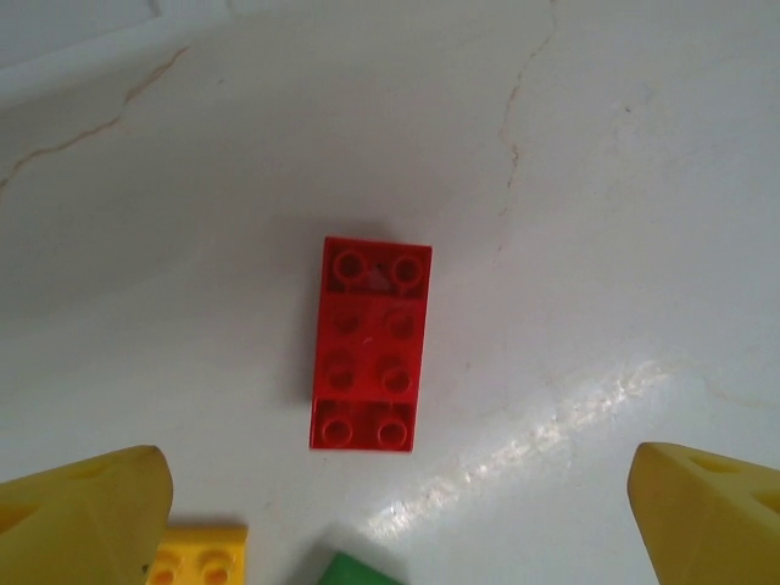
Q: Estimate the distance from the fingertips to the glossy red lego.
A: 5.2 cm
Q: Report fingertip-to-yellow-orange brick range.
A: 9.9 cm
